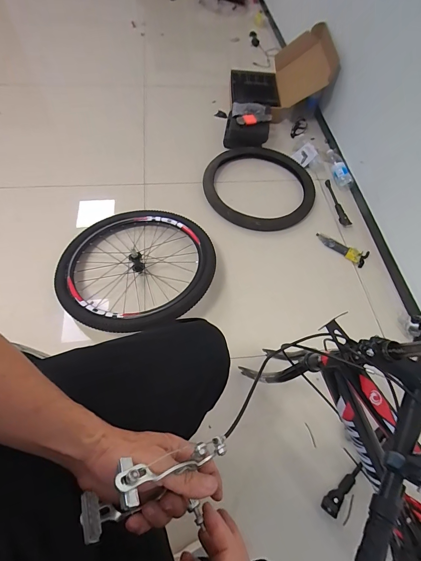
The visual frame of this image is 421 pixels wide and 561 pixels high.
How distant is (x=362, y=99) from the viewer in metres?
1.24

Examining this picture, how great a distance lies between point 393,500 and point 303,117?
1.53m

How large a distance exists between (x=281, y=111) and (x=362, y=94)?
1.191 feet

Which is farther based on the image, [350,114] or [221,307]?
[350,114]

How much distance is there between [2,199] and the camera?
136.6 cm

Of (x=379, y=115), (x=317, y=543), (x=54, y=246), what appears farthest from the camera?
(x=54, y=246)

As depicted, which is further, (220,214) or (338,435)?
(220,214)

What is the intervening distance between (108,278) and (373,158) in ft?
3.59

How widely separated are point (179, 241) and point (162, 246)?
66mm

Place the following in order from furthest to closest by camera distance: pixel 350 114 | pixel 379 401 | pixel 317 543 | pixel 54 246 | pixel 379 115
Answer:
pixel 54 246, pixel 350 114, pixel 379 115, pixel 317 543, pixel 379 401

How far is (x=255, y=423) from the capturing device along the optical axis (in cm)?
89.7

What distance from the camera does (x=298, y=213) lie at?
4.026ft

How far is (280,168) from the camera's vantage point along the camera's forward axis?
1.32 meters

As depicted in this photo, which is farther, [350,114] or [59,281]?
[350,114]

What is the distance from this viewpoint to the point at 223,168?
52.58 inches

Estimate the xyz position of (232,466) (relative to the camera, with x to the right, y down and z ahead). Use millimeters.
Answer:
(63, 525, 865)

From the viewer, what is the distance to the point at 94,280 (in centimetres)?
103.8

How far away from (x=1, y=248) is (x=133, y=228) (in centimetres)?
84.6

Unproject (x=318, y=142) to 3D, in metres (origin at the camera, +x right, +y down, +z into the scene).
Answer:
(0.511, -0.653, 1.451)

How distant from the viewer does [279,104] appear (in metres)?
1.49

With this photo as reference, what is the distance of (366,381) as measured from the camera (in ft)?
1.67

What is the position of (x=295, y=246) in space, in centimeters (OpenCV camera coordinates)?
(33.1, -13.1, 119.5)

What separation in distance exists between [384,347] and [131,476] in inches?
13.97
